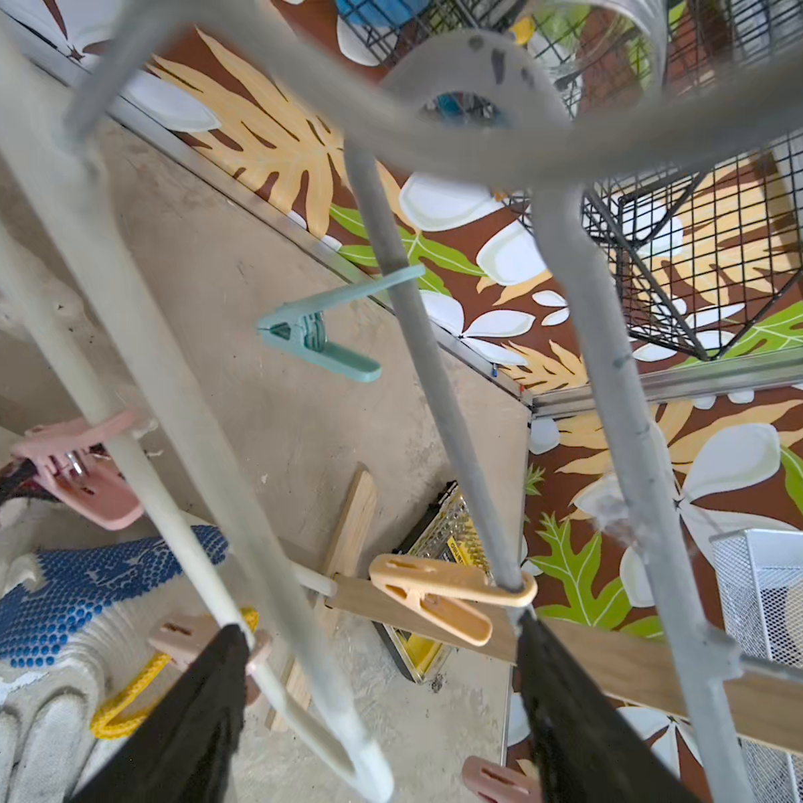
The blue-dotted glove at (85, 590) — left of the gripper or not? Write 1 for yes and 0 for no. 1
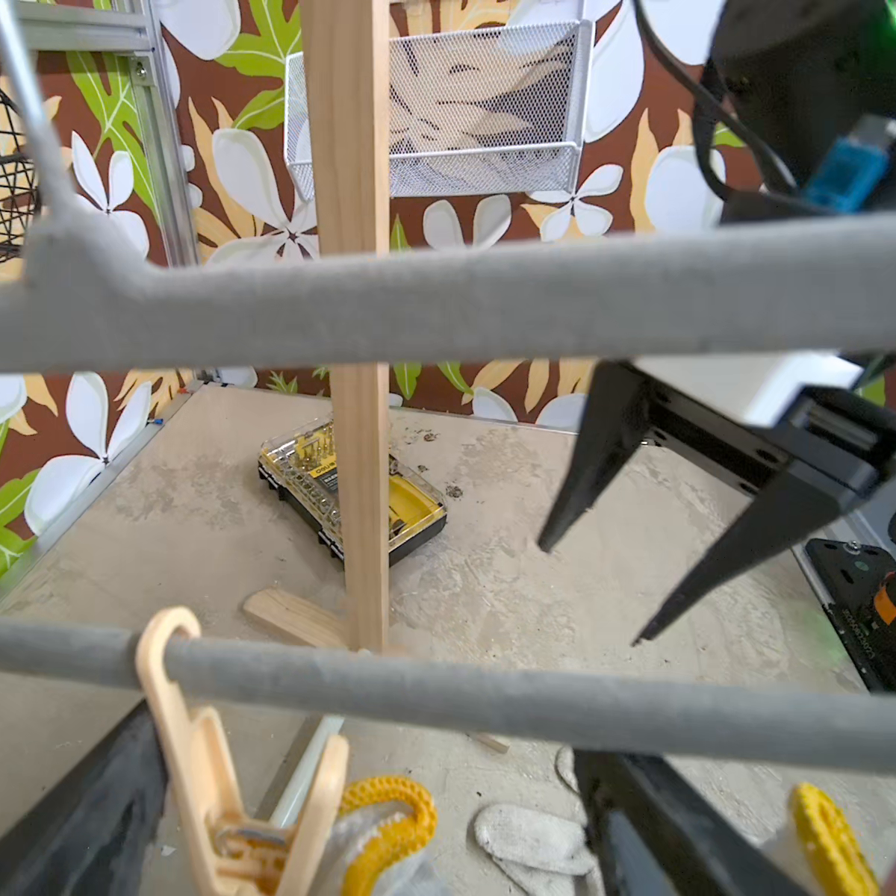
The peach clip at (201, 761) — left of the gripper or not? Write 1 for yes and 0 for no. 1
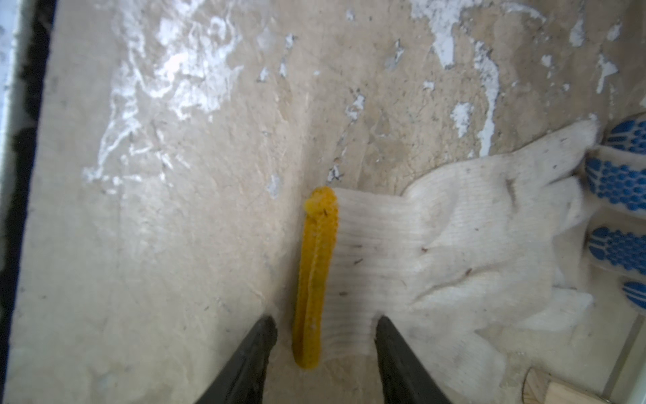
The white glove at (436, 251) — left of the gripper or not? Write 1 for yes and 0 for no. 0
